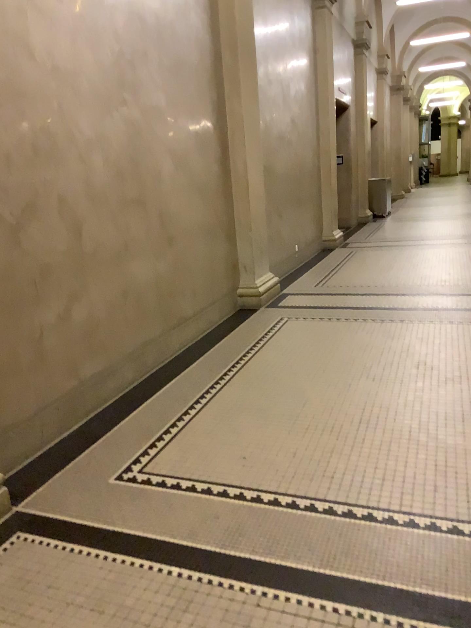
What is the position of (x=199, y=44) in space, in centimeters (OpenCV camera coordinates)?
(-32, -238, 472)

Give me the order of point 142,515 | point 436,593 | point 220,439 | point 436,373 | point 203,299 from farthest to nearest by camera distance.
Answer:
point 203,299, point 436,373, point 220,439, point 142,515, point 436,593

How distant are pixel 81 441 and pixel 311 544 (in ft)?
5.02

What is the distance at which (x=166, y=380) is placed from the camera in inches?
150

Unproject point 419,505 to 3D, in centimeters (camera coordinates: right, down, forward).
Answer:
(77, 82, 216)

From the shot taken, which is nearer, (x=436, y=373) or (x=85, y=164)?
(x=85, y=164)

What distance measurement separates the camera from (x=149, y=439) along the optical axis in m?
2.91

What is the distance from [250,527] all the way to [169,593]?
0.42 metres

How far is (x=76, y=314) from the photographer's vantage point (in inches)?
124

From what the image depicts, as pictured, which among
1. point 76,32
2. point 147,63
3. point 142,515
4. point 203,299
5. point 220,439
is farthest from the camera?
point 203,299

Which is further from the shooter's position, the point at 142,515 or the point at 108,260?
the point at 108,260

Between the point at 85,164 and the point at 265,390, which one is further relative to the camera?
the point at 265,390

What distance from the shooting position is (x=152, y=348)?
401cm

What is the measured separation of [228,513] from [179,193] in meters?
2.85

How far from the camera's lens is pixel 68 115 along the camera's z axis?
3.05 meters

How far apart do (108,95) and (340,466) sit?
2675mm

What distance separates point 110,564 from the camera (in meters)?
1.96

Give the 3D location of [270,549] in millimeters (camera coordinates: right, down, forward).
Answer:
(132, 906, 1948)

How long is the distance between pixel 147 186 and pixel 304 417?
205 cm

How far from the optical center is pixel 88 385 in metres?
3.28

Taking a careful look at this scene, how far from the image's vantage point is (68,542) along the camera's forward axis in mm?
2105

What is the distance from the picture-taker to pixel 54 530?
7.19 feet

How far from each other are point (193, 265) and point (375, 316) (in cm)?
178
